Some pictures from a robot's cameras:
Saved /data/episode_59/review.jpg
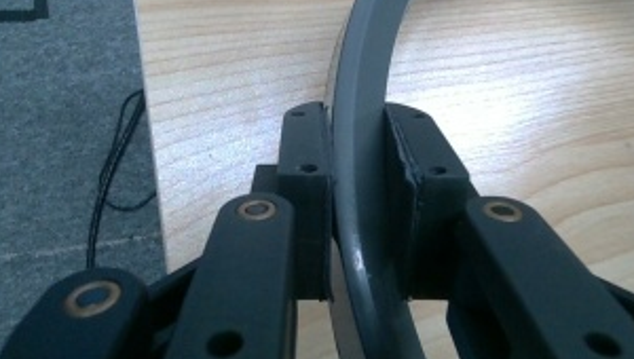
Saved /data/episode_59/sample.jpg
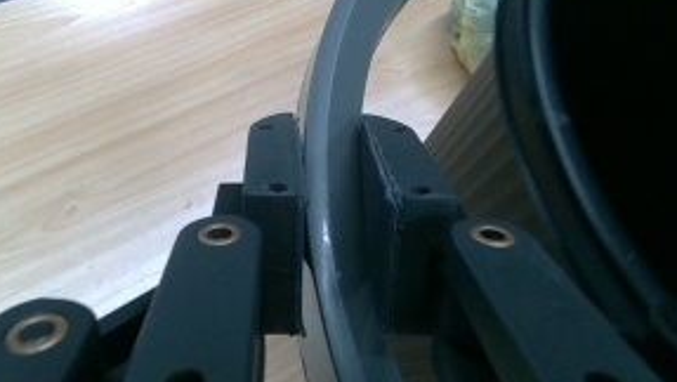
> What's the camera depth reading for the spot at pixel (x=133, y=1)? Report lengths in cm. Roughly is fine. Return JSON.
{"value_cm": 44}
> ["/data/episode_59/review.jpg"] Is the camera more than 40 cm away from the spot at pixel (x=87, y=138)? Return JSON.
{"value": true}
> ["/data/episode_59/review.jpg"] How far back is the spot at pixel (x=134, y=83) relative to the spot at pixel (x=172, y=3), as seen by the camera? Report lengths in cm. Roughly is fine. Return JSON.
{"value_cm": 62}
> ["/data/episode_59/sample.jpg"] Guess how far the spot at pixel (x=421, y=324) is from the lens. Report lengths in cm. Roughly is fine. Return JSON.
{"value_cm": 9}
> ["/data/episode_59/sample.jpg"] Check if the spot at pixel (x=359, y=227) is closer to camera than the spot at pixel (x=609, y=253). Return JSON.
{"value": true}
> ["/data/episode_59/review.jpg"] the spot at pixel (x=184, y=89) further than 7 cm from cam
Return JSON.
{"value": true}
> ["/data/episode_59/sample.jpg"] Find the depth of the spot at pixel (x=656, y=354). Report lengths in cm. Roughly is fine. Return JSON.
{"value_cm": 7}
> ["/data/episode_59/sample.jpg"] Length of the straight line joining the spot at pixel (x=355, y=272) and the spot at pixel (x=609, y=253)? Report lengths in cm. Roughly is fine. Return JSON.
{"value_cm": 6}
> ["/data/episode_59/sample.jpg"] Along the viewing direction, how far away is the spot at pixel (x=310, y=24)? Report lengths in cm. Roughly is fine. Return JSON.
{"value_cm": 48}
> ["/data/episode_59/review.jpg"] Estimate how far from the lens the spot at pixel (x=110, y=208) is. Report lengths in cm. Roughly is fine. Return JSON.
{"value_cm": 74}
